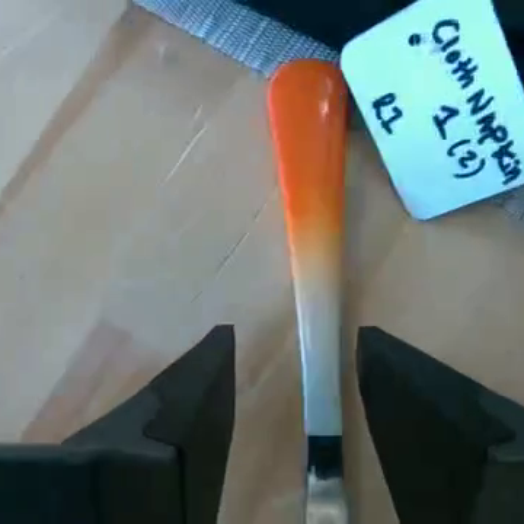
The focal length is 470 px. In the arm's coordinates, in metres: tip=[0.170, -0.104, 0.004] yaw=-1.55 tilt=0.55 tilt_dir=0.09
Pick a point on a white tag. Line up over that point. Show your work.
White tag: at (428, 64)
Spot straight below the gripper: (294, 350)
Gap right in the picture ≈ 0.031 m
Gap up in the picture ≈ 0.066 m
Picture right, in the arm's axes = (cos(yaw), sin(yaw)) = (cos(-1.55), sin(-1.55)) = (0.021, -1.000)
Picture up, in the arm's axes = (-sin(yaw), cos(yaw)) = (1.000, 0.021)
Move = gap right × picture right + gap up × picture up = 0.031 × (0.021, -1.000) + 0.066 × (1.000, 0.021) = (0.067, -0.030) m
Target = tip + move = (0.170, -0.104) + (0.067, -0.030) = (0.237, -0.134) m
Length of the move = √(0.067² + (-0.030)²) = 0.073 m
Lined up already (within 0.02 m)? 0.073 ≥ 0.02, so no
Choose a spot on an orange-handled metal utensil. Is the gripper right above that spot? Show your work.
Orange-handled metal utensil: at (309, 96)
Spot straight below the gripper: (294, 350)
Gap right in the picture ≈ 0.004 m
Gap up in the picture ≈ 0.066 m
Picture right, in the arm's axes = (cos(yaw), sin(yaw)) = (cos(-1.55), sin(-1.55)) = (0.021, -1.000)
Picture up, in the arm's axes = (-sin(yaw), cos(yaw)) = (1.000, 0.021)
Move = gap right × picture right + gap up × picture up = 0.004 × (0.021, -1.000) + 0.066 × (1.000, 0.021) = (0.066, -0.003) m
Target = tip + move = (0.170, -0.104) + (0.066, -0.003) = (0.236, -0.107) m
Length of the move = √(0.066² + (-0.003)²) = 0.066 m
Lined up (within 0.02 m)? 0.066 ≥ 0.02, so no
